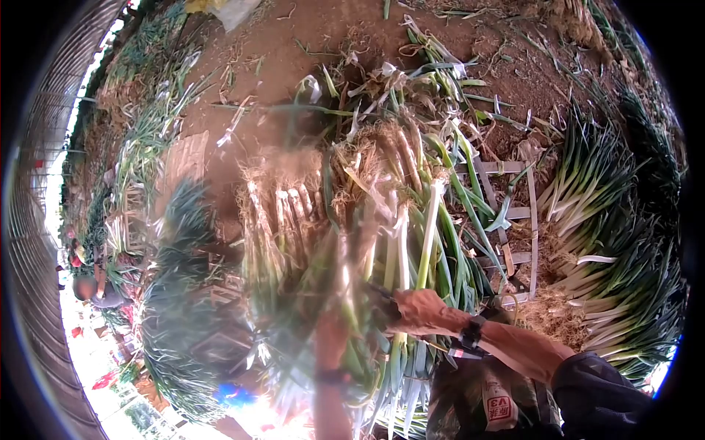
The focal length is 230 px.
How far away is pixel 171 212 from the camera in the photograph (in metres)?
1.25

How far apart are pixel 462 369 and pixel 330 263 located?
47.0cm

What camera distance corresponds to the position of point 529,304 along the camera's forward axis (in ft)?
2.54

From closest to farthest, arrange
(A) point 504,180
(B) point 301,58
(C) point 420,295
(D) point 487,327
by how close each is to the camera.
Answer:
(D) point 487,327 → (C) point 420,295 → (A) point 504,180 → (B) point 301,58

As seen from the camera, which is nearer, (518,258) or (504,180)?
(518,258)

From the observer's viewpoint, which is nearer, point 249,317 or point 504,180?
point 249,317

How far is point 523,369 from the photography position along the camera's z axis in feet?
0.70

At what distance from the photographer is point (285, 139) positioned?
1.07m

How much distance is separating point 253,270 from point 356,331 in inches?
18.70

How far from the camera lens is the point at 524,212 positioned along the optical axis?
661mm

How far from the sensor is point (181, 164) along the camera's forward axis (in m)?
1.32

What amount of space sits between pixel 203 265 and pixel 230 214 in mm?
351

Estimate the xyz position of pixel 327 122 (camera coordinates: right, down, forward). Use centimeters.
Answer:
(-12.3, -52.7, 102.5)

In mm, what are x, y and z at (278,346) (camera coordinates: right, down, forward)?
(-217, 342, 572)

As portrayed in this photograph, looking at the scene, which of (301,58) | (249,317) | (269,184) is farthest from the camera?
(301,58)

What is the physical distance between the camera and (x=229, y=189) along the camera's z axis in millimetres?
1198

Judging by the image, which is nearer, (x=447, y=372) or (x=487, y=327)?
(x=487, y=327)

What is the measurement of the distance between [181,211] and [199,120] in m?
0.68

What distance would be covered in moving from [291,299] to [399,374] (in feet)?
1.21

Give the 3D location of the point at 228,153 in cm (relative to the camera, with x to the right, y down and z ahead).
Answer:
(-76.5, -46.7, 118.3)

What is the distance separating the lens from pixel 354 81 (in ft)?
3.25

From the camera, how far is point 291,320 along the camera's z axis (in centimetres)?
58.5

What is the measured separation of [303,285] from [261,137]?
92.8 centimetres
